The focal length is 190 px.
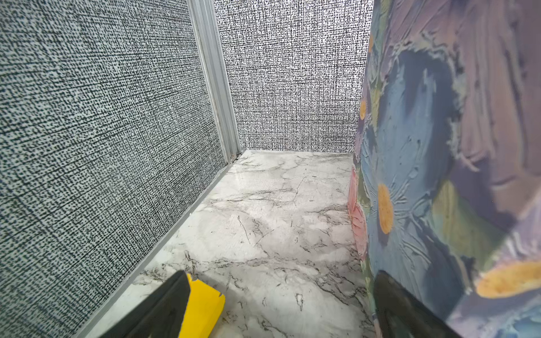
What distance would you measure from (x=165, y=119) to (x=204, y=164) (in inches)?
5.68

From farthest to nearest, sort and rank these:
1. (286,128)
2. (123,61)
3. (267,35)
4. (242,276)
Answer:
(286,128), (267,35), (123,61), (242,276)

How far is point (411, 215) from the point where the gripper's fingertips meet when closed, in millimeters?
85

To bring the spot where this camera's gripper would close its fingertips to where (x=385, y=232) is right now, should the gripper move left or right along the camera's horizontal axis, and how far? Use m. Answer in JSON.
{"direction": "right", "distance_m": 0.082}

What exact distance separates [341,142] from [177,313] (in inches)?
18.78

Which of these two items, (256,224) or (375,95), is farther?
(256,224)

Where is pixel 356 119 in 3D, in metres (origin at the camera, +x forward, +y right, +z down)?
(0.462, 0.191, -0.123)

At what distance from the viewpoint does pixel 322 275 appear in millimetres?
222

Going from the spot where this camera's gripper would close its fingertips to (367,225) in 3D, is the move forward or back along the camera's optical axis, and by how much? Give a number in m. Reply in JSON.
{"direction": "forward", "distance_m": 0.099}

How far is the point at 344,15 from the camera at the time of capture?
37.6 centimetres

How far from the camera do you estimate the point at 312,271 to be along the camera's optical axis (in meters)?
0.227

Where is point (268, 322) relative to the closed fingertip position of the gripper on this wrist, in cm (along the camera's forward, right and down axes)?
(9.4, -0.9, 8.9)

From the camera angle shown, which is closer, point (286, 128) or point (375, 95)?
point (375, 95)

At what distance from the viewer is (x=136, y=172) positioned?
0.310 meters

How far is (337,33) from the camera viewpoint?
392mm

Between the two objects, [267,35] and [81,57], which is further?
[267,35]

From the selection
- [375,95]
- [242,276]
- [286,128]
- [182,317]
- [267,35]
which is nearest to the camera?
[182,317]

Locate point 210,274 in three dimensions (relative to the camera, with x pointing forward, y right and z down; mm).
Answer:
(235, -86, 119)

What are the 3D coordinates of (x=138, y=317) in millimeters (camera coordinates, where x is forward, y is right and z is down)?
(65, -49, 47)

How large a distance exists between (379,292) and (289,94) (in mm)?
457

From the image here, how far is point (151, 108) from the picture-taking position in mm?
330

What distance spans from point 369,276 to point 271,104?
421mm

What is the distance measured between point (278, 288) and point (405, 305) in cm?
17.2

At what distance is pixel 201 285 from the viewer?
0.202 meters

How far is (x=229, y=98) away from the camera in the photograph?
1.631 ft

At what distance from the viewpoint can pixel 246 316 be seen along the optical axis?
19.4 centimetres

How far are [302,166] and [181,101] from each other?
290 mm
